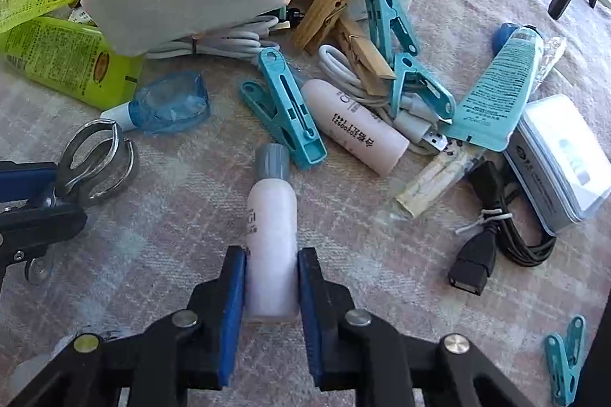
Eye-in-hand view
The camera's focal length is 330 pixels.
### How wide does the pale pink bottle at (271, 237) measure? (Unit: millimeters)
19 mm.

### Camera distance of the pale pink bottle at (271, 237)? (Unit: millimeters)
116 mm.

